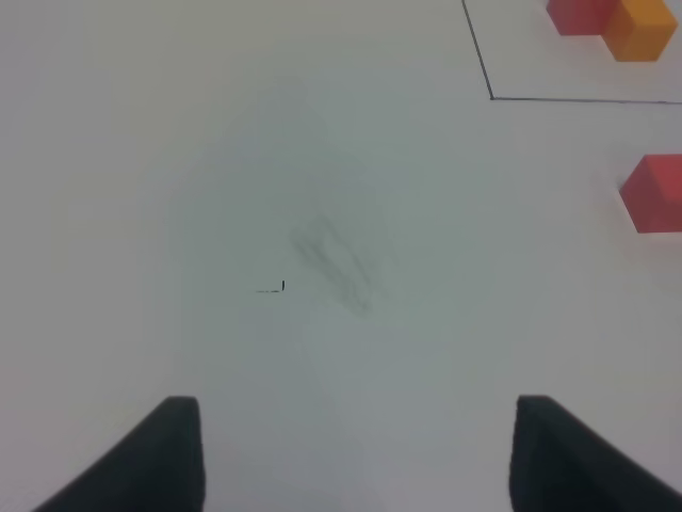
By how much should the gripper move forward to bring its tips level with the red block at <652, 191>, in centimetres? 34.1 centimetres
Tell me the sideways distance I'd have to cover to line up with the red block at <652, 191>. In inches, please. right by 8.5 inches
